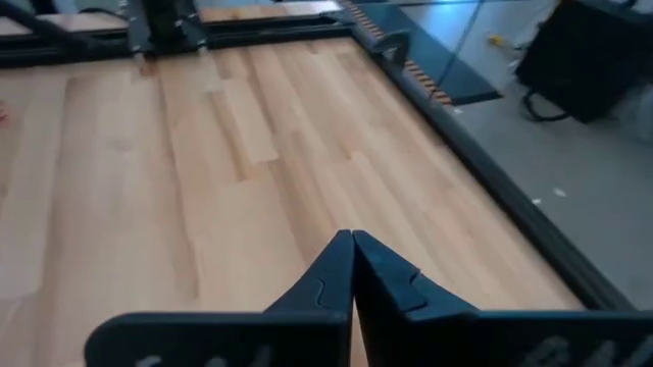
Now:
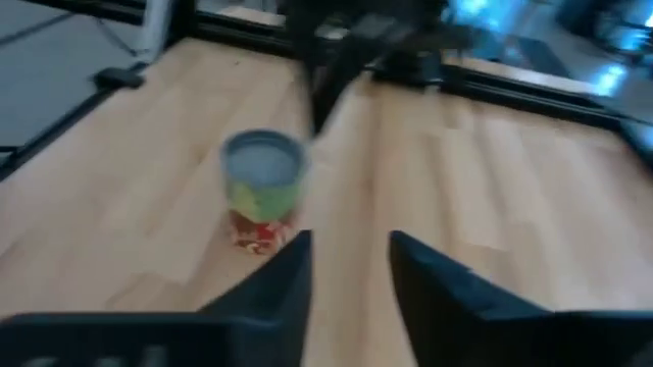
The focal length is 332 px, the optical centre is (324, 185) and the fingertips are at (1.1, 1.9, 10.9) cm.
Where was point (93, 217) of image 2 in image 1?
out of view
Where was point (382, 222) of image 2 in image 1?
[187, 178]
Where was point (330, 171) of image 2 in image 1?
[134, 156]
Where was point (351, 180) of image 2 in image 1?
[154, 156]
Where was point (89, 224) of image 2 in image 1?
out of view
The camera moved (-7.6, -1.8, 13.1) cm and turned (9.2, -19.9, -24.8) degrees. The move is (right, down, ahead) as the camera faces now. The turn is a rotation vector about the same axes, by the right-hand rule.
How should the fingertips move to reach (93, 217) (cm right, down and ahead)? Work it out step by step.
Match in image 1: out of view, so can't triangulate
Estimated depth ~ 27.9 cm
Right of the camera ~ -19.6 cm
Down from the camera ~ 2.7 cm
From the fingertips = (right, down, depth) - fingertips = (-19.6, 2.7, 27.9) - (1.1, 1.9, 10.9) = (-20.7, 0.8, 17.0) cm
Would closing now pinch that exact spot? no
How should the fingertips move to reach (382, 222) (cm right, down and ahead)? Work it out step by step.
Match in image 1: (187, 178)
Lens distortion: small
With the camera's turn undone = (187, 178) rotated by (-9.2, 19.9, 24.8) degrees = (310, 200)
Shift in x = 310 - 382 = -72 px
Pixels from centre = 310 - 324 = -14 px
Depth = (focal length * move right - pixels from centre * move ahead) / shift = (332 * (-7.6) - (-14) * 13.1) / (-72) = (-2523.2 - (-183.4)) / (-72) = -2339.8 / (-72) = 32.5 cm
Right of the camera = (x - centre x) * depth / focal length = (382 - 324) * 32.5 / 332 = 5.7 cm
Down from the camera = (y - centre y) * depth / focal length = (222 - 185) * 32.5 / 332 = 3.6 cm
From the fingertips = (right, down, depth) - fingertips = (5.7, 3.6, 32.5) - (1.1, 1.9, 10.9) = (4.6, 1.7, 21.6) cm
Would closing now pinch that exact spot? no
